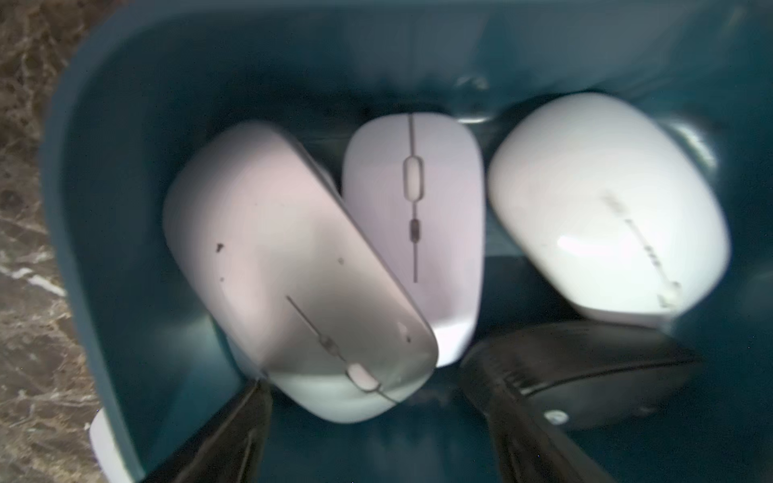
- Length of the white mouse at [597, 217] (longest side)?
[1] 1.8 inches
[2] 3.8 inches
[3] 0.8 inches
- [2] 3.8 inches
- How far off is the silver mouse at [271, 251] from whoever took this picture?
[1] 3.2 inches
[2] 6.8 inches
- [1] 3.2 inches
